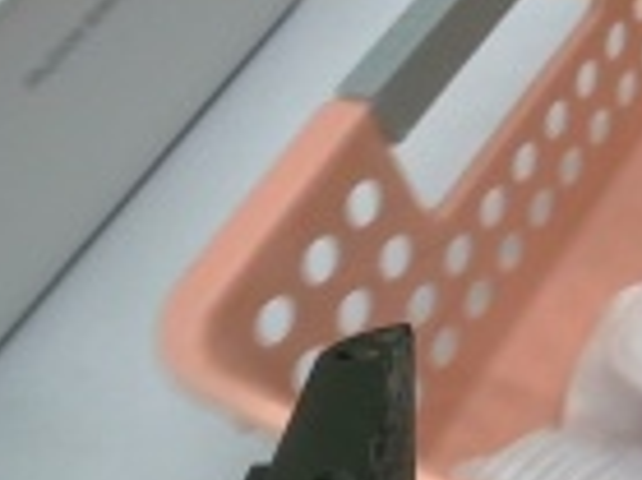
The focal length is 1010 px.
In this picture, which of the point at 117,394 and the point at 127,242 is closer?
the point at 117,394

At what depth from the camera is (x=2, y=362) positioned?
0.31m

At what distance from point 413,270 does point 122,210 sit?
152 millimetres

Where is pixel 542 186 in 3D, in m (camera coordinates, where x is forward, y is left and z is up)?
(0.242, -0.054, 0.013)

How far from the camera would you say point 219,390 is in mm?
163

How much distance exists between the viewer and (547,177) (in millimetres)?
243

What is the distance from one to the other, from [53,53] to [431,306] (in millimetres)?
143

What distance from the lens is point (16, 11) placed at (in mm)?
290

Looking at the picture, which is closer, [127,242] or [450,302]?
[450,302]

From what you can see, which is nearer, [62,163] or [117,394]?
[117,394]

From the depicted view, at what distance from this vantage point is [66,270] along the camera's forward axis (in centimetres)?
33.1

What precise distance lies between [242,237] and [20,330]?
158 millimetres

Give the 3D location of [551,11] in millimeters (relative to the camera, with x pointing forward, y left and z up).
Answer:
(333, -77, 75)

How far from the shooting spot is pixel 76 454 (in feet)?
0.92

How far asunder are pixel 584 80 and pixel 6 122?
157 millimetres

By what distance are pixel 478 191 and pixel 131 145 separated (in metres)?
0.14

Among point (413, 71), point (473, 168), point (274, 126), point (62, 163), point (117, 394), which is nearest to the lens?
point (413, 71)

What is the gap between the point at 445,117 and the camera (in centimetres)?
31.6

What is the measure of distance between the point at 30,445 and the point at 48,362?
0.092ft

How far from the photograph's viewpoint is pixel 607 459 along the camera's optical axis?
191 mm

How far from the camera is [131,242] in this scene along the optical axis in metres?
0.33

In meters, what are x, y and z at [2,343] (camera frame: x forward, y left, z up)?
(0.320, 0.094, -0.032)

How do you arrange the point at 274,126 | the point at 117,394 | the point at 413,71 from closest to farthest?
the point at 413,71 → the point at 117,394 → the point at 274,126
